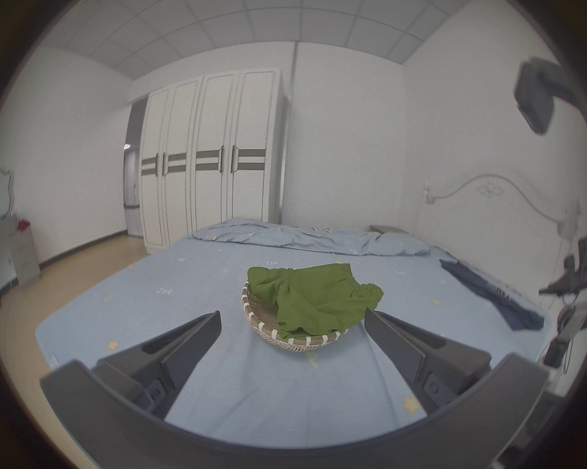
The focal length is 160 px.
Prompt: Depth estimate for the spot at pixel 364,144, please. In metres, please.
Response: Roughly 1.68 metres

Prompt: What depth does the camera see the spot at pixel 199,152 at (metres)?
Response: Roughly 1.27 metres

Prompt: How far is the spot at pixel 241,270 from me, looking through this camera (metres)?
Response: Roughly 0.61 metres

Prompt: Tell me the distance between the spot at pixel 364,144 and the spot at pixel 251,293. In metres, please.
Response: Roughly 2.06 metres

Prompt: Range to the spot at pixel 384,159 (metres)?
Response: Roughly 1.71 metres

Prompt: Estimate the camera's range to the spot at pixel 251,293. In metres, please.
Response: Roughly 0.36 metres

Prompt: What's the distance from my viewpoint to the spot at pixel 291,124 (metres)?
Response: Roughly 1.64 metres

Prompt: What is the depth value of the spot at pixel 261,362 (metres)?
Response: Roughly 0.25 metres

